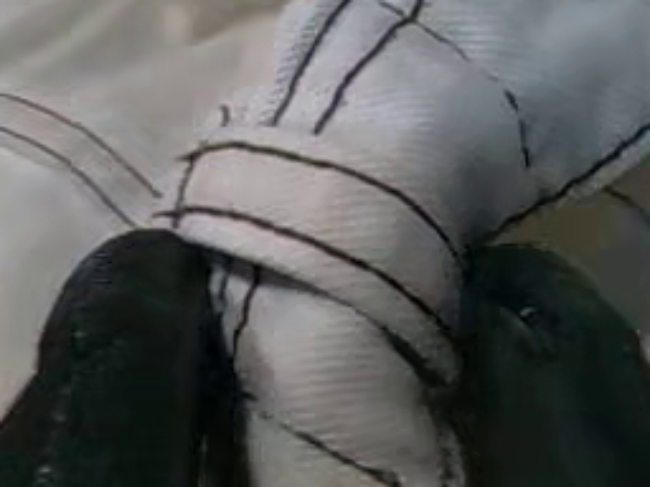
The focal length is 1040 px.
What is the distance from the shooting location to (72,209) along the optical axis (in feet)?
0.56

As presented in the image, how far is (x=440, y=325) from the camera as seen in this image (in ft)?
0.28

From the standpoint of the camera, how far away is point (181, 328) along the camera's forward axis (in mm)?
75

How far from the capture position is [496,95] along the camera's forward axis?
0.312 feet

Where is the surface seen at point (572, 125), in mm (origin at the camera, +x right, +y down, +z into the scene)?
(24, -11, 101)

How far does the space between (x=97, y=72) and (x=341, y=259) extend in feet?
0.40

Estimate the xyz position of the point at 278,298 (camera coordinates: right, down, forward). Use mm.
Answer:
(-4, 4, 83)

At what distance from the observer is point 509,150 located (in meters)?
0.10

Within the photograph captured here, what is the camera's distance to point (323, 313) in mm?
81

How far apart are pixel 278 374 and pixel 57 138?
0.367 feet

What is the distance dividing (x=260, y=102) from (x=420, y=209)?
1.8 centimetres

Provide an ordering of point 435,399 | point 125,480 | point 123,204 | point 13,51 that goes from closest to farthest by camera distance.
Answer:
point 125,480
point 435,399
point 123,204
point 13,51

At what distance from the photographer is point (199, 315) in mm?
79

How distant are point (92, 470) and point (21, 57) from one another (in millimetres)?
164

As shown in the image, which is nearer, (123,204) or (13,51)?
(123,204)

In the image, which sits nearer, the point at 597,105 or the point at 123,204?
the point at 597,105

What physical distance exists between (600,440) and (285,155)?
3.4 cm

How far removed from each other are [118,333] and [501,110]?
0.140 feet

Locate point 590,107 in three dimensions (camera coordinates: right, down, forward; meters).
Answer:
(0.025, -0.013, 0.102)

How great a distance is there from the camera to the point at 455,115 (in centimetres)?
9.2

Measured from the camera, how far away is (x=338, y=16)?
0.09 metres

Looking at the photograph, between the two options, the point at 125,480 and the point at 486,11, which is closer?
the point at 125,480

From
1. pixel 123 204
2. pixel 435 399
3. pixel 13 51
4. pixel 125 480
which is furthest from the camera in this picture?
pixel 13 51
